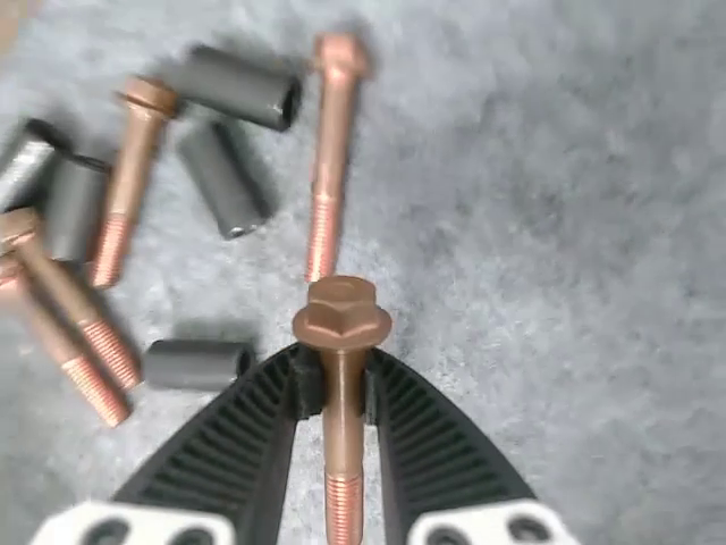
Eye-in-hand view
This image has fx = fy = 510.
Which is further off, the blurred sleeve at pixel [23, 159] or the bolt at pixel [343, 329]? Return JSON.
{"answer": "blurred sleeve"}

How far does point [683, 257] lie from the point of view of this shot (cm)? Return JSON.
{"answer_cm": 15.4}

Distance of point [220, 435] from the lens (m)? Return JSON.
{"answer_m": 0.093}

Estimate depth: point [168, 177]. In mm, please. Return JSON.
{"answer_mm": 182}

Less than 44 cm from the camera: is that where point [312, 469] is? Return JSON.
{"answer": true}

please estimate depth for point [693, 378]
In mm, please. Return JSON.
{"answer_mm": 159}

